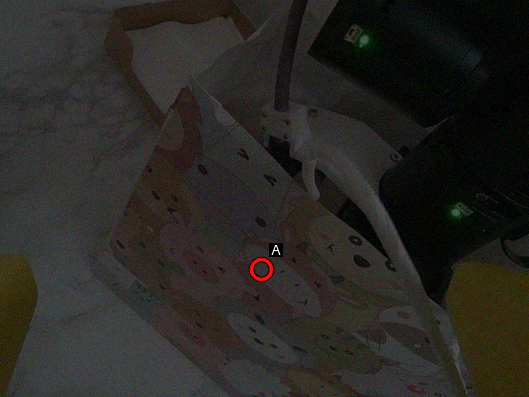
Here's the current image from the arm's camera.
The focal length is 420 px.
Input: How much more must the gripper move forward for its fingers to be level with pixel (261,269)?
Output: Approx. 0.094 meters
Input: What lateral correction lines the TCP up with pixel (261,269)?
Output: 0.010 meters to the right
